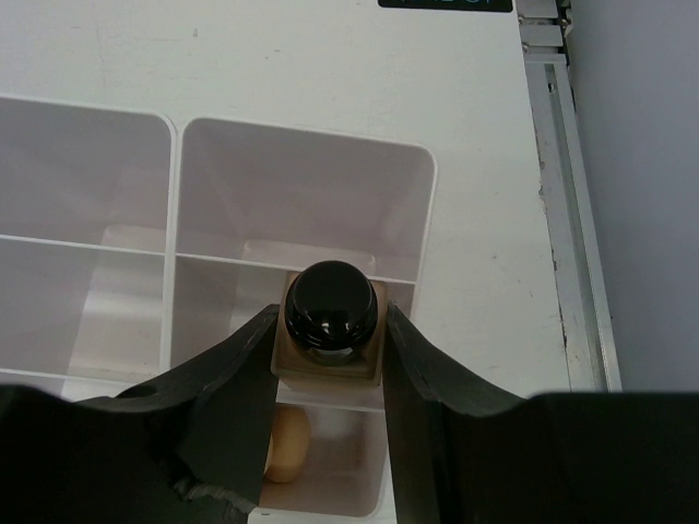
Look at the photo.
**Reading the picture upward from its lower edge, which comes last, the tan bottle at [330, 311] or the tan sponge at [289, 442]? Return JSON.**
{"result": "the tan bottle"}

**Measuring in pixels up from the bottom edge of the photo, is the tan bottle at [330, 311] at a greater height than the tan sponge at [289, 442]? Return JSON.**
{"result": "yes"}

